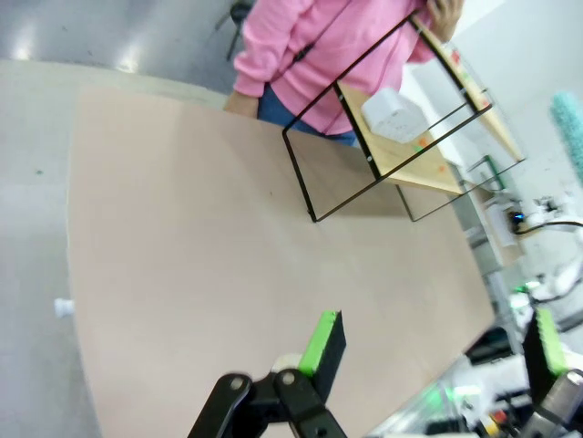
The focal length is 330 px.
(1) I need the actual distance from the spot at (129, 398) to the spot at (117, 171), not the on-screen one.
(a) 8.6 inches (b) 6.0 inches (c) 12.3 inches (d) 4.2 inches
Solution: (c)
(2) Give the depth of the spot at (92, 151) relative to the camera.
(a) 66.6 inches (b) 41.2 inches (c) 25.4 inches (d) 15.7 inches
Solution: (d)
(3) Roughly how far is the spot at (142, 363) from the spot at (88, 324) in the actual scene?
(a) 3.0 inches (b) 1.9 inches
Solution: (a)
(4) Depth to the spot at (91, 182), please.
(a) 39.5 inches (b) 64.1 inches (c) 15.0 inches (d) 24.3 inches
Solution: (c)
(5) For my depth test, please say which of the spot at (172, 345) and the spot at (88, 324) is the farther object.
(a) the spot at (172, 345) (b) the spot at (88, 324)
Solution: (a)
